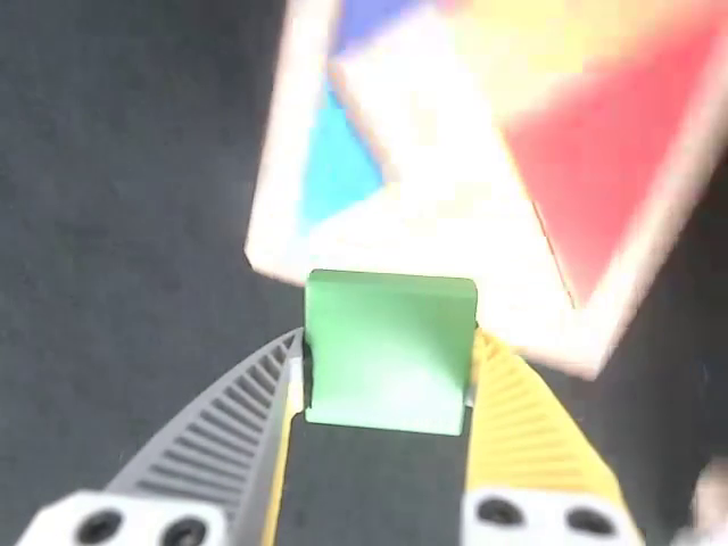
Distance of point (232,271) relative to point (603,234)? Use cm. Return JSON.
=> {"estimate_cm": 11.8}
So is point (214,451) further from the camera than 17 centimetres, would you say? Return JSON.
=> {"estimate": false}
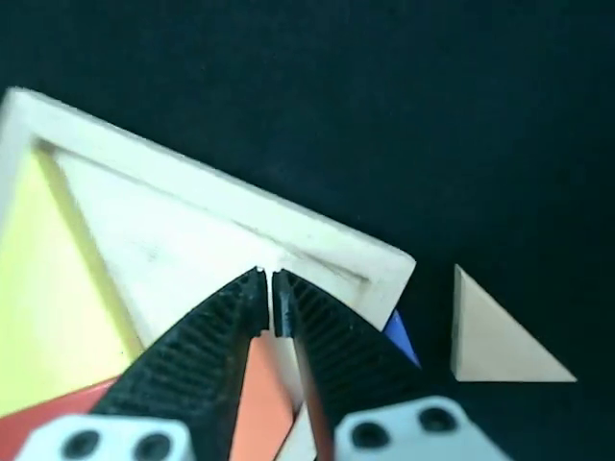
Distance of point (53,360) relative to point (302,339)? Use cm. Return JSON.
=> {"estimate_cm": 8.6}
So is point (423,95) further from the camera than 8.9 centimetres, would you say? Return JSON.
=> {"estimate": true}
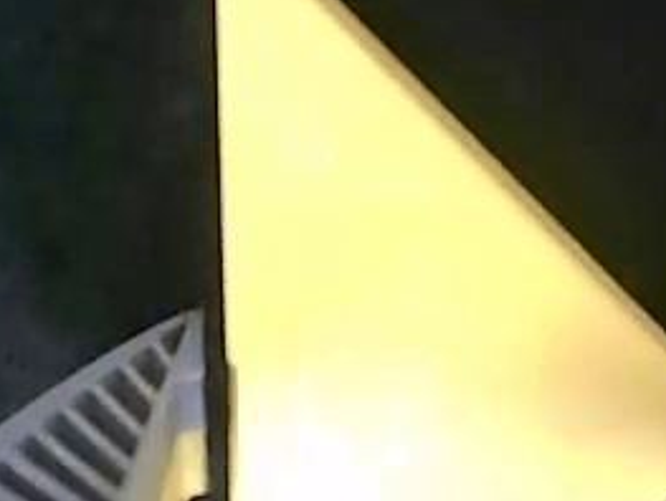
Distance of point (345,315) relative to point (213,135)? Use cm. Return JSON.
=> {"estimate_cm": 2.1}
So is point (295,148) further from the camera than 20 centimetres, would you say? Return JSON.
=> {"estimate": false}
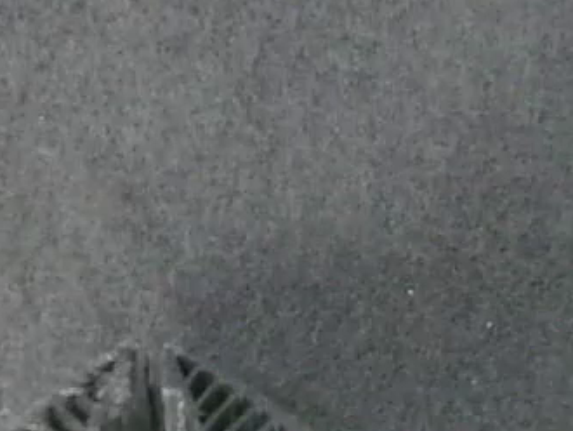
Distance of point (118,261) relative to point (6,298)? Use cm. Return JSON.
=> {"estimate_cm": 2.1}
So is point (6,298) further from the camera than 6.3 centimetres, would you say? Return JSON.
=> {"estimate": true}
